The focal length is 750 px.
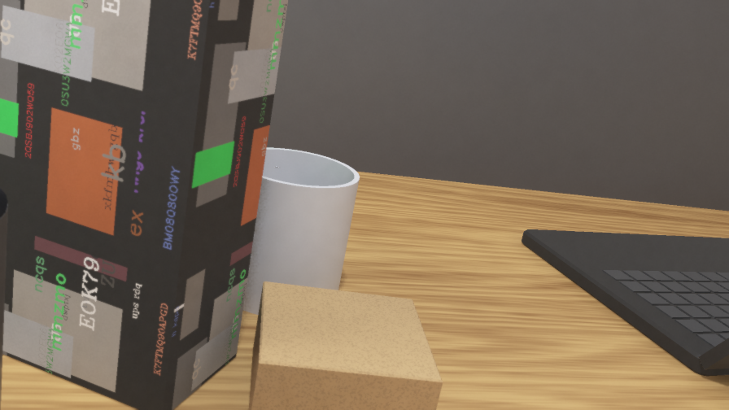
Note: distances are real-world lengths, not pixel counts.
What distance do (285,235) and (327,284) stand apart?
0.043 metres

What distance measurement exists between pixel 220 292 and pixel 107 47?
11.6 centimetres

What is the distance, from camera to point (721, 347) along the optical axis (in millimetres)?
431

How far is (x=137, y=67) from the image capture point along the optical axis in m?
0.278

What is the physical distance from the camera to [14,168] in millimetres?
310

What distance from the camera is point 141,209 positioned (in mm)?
293

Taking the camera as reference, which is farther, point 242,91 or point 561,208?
point 561,208

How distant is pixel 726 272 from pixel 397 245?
270 mm

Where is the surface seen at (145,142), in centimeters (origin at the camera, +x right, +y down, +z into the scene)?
(-8.3, -2.4, 28.5)

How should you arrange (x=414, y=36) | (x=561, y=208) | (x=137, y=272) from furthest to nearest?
(x=414, y=36) → (x=561, y=208) → (x=137, y=272)

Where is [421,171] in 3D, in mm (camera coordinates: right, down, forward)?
(64, -38, 853)

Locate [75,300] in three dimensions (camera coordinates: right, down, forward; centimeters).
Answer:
(-12.2, 4.0, 31.5)

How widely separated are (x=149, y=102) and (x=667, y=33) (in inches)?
29.44

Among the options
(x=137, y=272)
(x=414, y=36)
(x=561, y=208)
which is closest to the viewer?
(x=137, y=272)

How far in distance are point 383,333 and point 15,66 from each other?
7.51 inches

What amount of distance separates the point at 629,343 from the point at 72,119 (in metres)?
0.355

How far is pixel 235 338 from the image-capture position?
0.365 meters

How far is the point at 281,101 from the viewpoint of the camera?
787 mm

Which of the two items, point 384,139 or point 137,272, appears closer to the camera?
point 137,272

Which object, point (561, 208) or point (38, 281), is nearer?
point (38, 281)

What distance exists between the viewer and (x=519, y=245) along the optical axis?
2.017 ft

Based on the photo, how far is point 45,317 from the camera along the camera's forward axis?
324 mm

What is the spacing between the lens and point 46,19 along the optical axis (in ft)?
0.942
